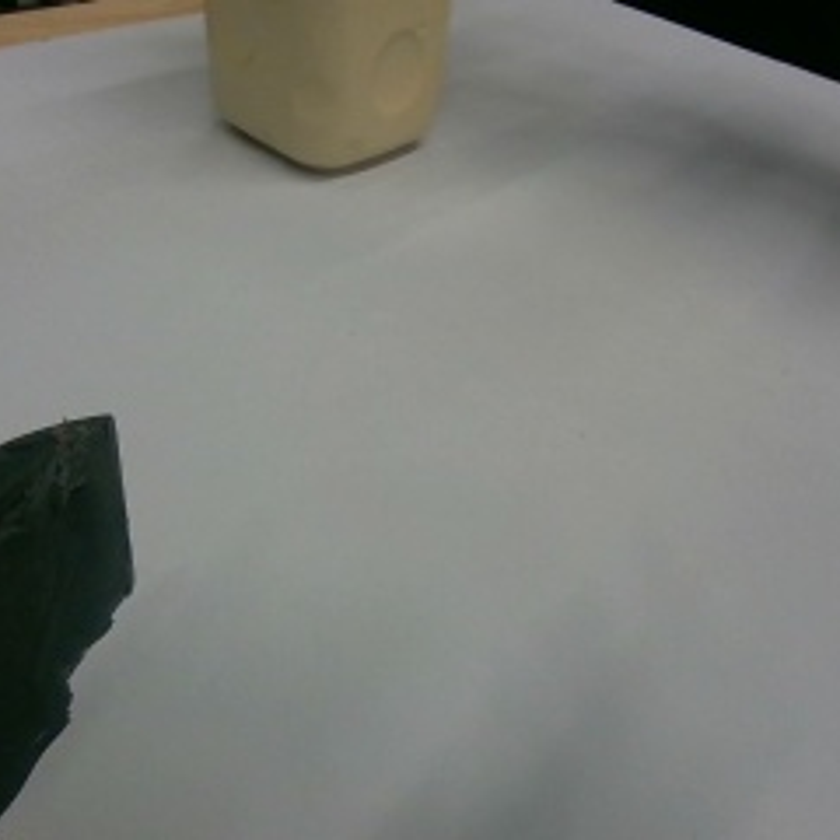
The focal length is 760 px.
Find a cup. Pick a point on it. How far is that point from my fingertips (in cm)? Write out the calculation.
Where the fingertips would meet: pixel (495, 471), depth ≈ 11.4 cm
Cup: pixel (330, 82), depth ≈ 29.2 cm
Ahead = object depth - fingertip depth = 29.2 - 11.4 = 17.8 cm
Right of the fingertips ≈ -4.8 cm
Down from the fingertips ≈ -13.8 cm
Distance = sqrt(ahead^2 + right^2 + down^2) = sqrt(17.8^2 + (-4.8)^2 + (-13.8)^2) = 23.0 cm
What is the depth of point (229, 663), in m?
0.17
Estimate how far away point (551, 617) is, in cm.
18.6
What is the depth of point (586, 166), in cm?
36.9
